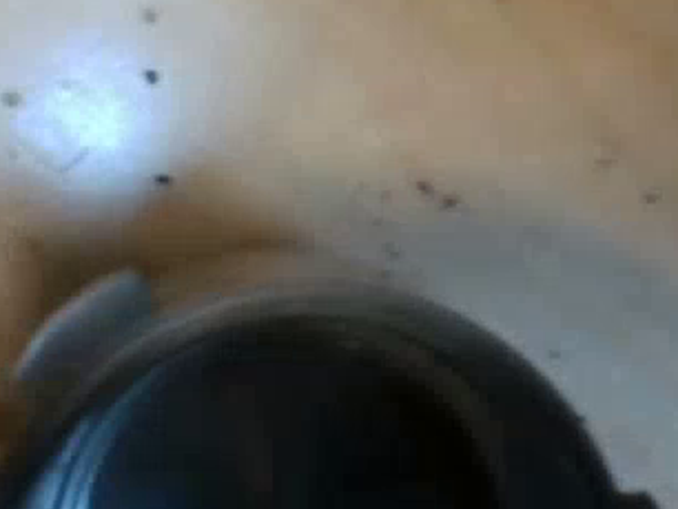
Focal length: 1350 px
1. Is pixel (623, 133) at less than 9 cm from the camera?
no
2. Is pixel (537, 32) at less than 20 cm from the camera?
yes
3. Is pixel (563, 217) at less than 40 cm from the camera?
yes
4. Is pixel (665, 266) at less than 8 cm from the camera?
no
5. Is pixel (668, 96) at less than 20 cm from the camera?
yes
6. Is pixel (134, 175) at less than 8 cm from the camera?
no
